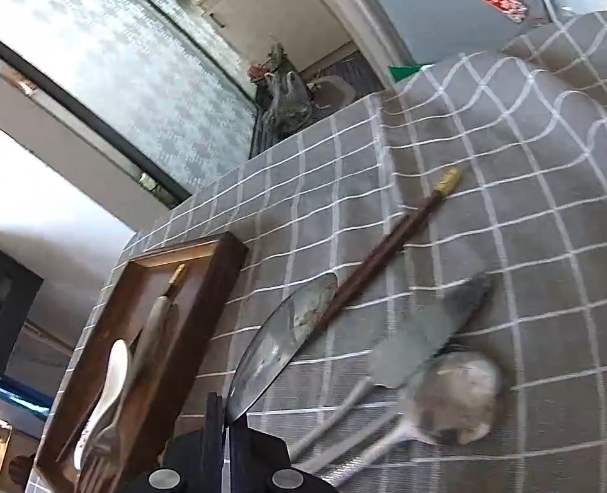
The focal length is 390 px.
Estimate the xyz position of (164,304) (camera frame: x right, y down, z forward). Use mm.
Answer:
(-125, 52, 332)

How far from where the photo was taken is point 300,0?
5.539ft

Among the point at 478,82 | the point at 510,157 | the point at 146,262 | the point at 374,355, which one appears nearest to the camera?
the point at 374,355

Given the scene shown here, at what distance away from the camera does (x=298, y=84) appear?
5.399 ft

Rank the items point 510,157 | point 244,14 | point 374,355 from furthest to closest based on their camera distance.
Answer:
1. point 244,14
2. point 510,157
3. point 374,355

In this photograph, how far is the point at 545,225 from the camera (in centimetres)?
18.9

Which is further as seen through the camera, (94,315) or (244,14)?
(244,14)

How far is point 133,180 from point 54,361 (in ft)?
2.319

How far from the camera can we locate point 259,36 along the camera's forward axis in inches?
71.48

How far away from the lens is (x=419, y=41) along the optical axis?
69.4cm

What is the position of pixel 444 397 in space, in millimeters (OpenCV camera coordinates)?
(70, 68, 167)

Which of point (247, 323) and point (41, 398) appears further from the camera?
point (41, 398)

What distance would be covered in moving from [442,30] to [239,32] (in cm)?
144.5

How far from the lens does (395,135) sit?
30.1 centimetres

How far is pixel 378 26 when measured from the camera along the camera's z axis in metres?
0.682

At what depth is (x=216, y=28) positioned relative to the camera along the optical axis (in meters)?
1.772

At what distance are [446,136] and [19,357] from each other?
1.254 m

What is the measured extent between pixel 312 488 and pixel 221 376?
0.202 metres

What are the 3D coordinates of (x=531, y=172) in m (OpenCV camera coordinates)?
(0.147, -0.051, 0.214)

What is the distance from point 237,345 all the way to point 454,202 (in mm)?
180

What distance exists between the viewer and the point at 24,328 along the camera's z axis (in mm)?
996

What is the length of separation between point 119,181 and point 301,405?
75.9cm

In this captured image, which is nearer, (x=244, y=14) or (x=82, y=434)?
(x=82, y=434)
